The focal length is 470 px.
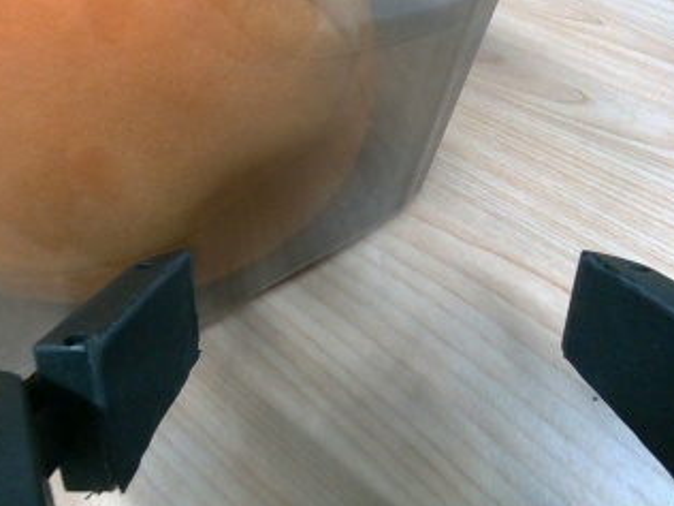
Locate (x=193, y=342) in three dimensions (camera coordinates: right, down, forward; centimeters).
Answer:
(-2.9, 1.8, 9.2)

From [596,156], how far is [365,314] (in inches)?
4.51

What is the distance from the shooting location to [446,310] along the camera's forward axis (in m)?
0.142

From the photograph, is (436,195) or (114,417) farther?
(436,195)

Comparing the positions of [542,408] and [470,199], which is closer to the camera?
[542,408]

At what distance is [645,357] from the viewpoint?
74 millimetres

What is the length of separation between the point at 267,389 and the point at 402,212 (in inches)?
2.96

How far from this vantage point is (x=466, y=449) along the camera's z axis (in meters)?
0.120

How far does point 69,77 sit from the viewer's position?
77 mm

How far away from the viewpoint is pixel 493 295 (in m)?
0.146

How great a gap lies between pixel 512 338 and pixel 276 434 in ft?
0.241

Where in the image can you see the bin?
(416, 107)

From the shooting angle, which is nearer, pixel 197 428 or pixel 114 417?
pixel 114 417

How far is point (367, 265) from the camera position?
150 mm

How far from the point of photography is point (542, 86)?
203 mm

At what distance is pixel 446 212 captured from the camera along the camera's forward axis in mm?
163

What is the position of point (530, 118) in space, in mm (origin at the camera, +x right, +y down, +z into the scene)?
(80, -56, 191)

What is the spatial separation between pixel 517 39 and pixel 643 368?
195 mm
